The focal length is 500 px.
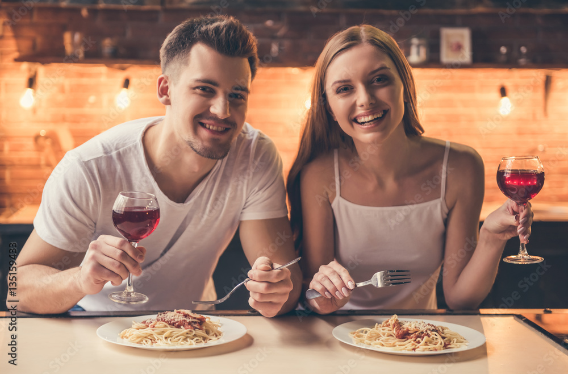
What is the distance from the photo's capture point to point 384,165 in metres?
1.85

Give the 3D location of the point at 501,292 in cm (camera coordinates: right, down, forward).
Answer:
(143, 69, 326)

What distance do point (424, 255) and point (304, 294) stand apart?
18.8 inches

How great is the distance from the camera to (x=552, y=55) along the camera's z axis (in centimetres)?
412

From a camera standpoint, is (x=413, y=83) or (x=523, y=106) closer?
(x=413, y=83)

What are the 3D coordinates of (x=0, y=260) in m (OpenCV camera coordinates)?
(-1.82, 0.47, 3.17)

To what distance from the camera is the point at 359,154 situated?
6.11 ft

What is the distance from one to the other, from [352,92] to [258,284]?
739 millimetres

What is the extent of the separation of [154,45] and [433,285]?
10.1 ft

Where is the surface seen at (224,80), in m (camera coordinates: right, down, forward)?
(-0.19, -0.34, 1.61)

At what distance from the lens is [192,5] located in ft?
12.8

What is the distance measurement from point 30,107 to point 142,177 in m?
2.92

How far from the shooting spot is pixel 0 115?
4051 mm

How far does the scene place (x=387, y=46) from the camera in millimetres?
1721

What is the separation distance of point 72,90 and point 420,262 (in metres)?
3.36

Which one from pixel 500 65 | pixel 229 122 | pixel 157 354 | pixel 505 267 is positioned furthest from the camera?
pixel 500 65

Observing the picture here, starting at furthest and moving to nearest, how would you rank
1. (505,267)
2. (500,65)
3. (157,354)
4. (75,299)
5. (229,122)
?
(500,65) > (505,267) > (229,122) > (75,299) > (157,354)

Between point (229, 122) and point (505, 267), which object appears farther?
point (505, 267)

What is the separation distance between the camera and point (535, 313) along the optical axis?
139 cm

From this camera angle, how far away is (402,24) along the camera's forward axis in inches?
158

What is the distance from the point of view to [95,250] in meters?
1.19

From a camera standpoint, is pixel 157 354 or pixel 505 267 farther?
pixel 505 267

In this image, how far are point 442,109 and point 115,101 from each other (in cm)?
273
